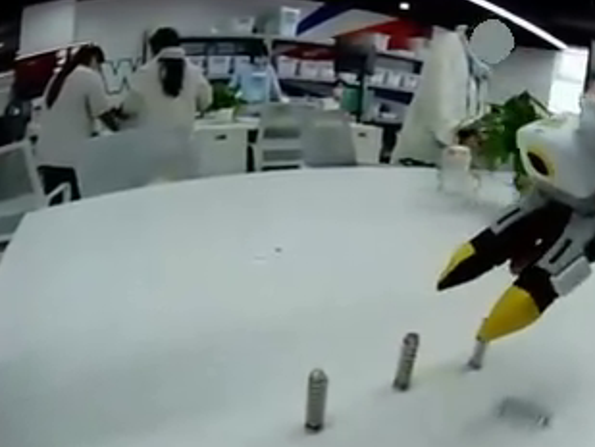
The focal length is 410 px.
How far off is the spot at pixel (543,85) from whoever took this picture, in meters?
5.116 meters
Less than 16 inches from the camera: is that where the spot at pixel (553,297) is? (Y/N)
Y
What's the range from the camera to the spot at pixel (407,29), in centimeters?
584.9 centimeters
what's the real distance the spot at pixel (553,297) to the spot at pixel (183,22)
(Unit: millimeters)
6060 millimeters
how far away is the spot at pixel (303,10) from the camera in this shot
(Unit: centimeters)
563.3 centimeters
